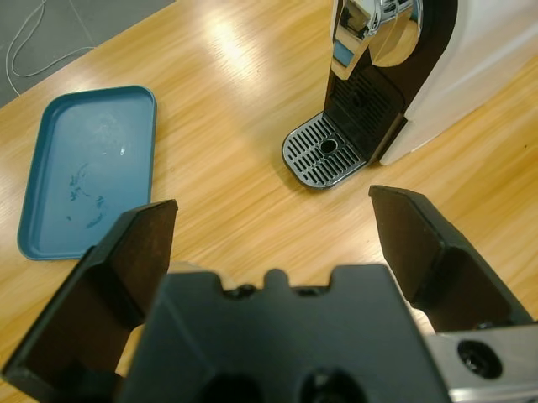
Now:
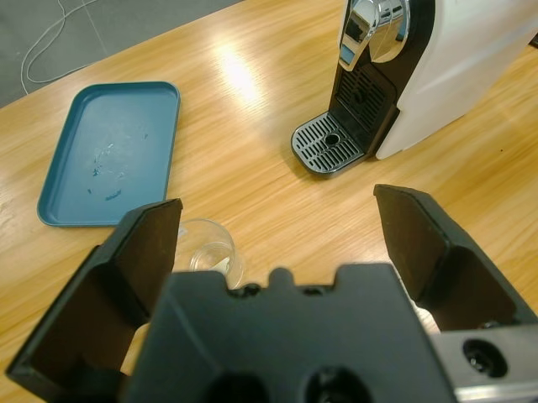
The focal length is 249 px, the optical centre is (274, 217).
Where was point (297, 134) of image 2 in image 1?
[288, 142]
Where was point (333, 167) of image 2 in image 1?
[330, 180]
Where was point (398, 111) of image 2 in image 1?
[406, 120]
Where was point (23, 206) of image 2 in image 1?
[5, 237]
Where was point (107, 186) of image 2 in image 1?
[86, 212]
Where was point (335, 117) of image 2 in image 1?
[332, 119]
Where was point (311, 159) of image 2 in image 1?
[305, 172]
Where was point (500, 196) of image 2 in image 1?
[523, 202]
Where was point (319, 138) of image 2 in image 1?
[313, 145]
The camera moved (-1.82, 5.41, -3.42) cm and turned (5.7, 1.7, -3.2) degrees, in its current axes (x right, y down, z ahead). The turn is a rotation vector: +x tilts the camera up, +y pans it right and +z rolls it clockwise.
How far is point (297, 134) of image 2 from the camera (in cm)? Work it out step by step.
Same point in image 1: (288, 142)
Lens distortion: small
Without the rotation = (288, 142) rotated by (-5.7, -1.7, 3.2) degrees = (284, 169)
Shift in y = 169 − 134 = 35 px
Pixels from centre = 169 − 217 = -48 px
Depth = (focal length × move down − pixels from centre × move ahead) ÷ shift = (249 × 5.41 − (-48) × (-3.42)) ÷ 35 = (1347.09 − 164.16) ÷ 35 = 1182.93 ÷ 35 = 33.8 cm
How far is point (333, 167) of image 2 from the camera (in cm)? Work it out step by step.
Same point in image 1: (330, 180)
Lens distortion: small
Without the rotation = (330, 180) rotated by (-5.7, -1.7, 3.2) degrees = (323, 208)
Shift in y = 208 − 167 = 41 px
Pixels from centre = 208 − 217 = -9 px
Depth = (focal length × move down − pixels from centre × move ahead) ÷ shift = (249 × 5.41 − (-9) × (-3.42)) ÷ 41 = (1347.09 − 30.78) ÷ 41 = 1316.31 ÷ 41 = 32.1 cm
